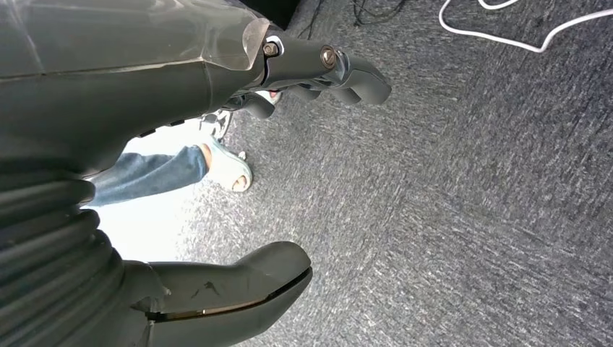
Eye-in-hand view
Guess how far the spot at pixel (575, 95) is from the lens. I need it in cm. 49 cm
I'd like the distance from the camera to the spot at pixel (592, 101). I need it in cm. 47 cm
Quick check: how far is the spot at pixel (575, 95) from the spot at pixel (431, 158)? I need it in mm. 241 mm
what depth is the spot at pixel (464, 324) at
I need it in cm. 50 cm
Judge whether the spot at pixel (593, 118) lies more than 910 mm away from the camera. No
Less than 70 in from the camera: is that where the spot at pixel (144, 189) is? Yes
